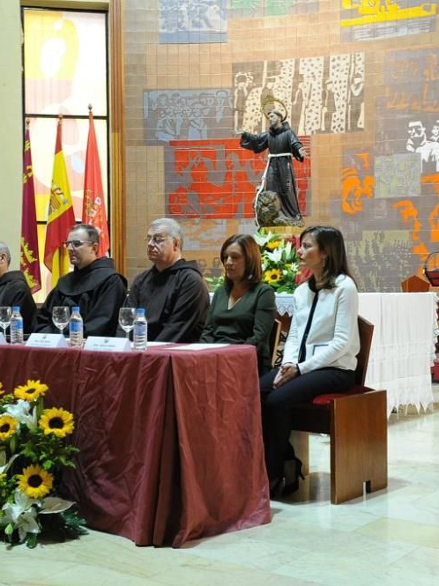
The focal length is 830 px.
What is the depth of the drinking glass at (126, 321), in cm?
341.0
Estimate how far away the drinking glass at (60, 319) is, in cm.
363.3
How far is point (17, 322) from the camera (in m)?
3.760
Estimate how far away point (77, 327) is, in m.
3.494
